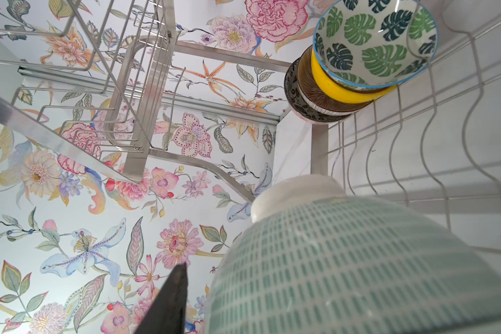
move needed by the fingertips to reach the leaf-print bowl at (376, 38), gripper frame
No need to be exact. right: 7in, then up: 3in, then forward: 10in
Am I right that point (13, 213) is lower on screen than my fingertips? no
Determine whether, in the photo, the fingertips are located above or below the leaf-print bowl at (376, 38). below
